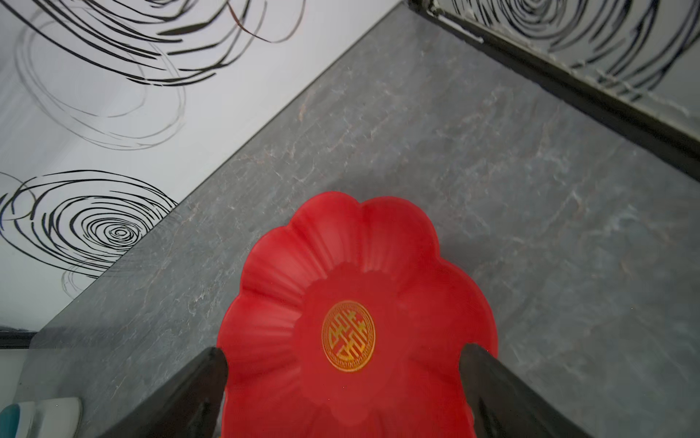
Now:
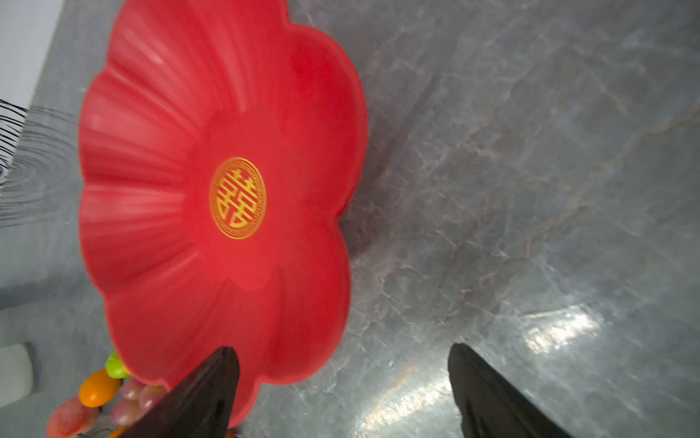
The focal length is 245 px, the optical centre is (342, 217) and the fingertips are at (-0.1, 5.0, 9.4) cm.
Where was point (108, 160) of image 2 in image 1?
[257, 278]
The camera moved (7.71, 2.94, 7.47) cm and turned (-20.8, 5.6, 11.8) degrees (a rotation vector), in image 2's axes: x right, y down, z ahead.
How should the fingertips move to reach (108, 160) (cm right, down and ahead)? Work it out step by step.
Match in image 1: (257, 278)
Lens distortion: small
With the camera's turn undone = (257, 278) rotated by (20.8, -5.6, -11.8) degrees = (238, 207)
Shift in x = 238 − 108 = 130 px
Pixels from centre = 238 − 342 = -104 px
Depth = (focal length × move right − pixels from centre × move ahead) / shift = (245 × 7.71 − (-104) × 7.47) / 130 = (1888.95 − (-776.88)) / 130 = 2665.83 / 130 = 20.5 cm
Right of the camera ≈ -19.6 cm
Down from the camera ≈ -4.5 cm
Offset = (right, down, depth) − fingertips = (-19.6, -4.5, 20.5) − (-0.1, 5.0, 9.4) = (-19.5, -9.5, 11.1) cm
Between the fingers? no
